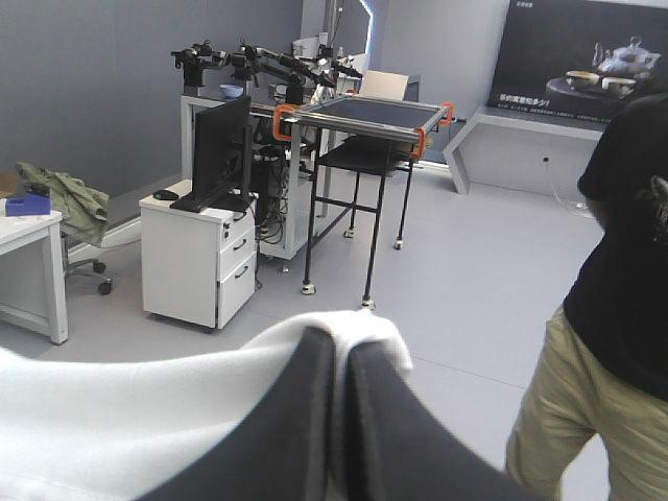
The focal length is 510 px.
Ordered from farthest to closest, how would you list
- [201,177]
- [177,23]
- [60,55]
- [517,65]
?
1. [517,65]
2. [177,23]
3. [60,55]
4. [201,177]

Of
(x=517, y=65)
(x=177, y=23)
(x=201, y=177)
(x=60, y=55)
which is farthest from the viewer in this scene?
(x=517, y=65)

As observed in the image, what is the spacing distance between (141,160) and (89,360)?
1.951 meters

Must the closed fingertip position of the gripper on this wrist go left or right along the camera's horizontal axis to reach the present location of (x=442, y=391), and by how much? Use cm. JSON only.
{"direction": "right", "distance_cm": 52.4}

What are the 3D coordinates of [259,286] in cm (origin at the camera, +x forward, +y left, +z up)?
(312.3, 44.4, -36.5)

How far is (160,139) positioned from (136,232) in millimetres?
842

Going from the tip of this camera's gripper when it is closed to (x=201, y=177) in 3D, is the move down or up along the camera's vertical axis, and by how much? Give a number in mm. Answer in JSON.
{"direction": "up", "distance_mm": 244}

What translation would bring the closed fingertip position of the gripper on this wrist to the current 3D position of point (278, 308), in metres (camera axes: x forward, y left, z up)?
(2.779, 0.308, -0.430)

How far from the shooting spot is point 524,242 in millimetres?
4478

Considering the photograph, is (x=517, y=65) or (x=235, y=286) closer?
(x=235, y=286)

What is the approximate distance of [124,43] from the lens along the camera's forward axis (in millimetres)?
3447

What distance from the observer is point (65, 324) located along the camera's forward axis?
2.410 m

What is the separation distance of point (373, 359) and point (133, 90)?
3.911 meters

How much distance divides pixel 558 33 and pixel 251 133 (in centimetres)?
371.8

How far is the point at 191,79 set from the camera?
122.19 inches

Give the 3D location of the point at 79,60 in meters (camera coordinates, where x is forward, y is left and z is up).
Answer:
(3.140, 1.524, 1.004)

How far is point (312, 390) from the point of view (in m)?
0.088

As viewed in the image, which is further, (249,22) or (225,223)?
(249,22)

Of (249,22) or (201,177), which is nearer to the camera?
(201,177)

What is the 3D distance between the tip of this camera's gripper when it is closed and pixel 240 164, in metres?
2.541

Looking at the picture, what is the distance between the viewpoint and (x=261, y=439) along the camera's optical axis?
0.073m

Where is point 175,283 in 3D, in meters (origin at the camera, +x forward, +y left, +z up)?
(2.568, 0.778, -0.283)

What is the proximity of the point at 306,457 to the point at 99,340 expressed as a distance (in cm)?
266.2

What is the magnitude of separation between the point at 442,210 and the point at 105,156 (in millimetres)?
3036

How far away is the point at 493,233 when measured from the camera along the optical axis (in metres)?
4.614

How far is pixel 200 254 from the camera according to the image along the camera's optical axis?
2.470 m

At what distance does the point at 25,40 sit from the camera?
2776 millimetres
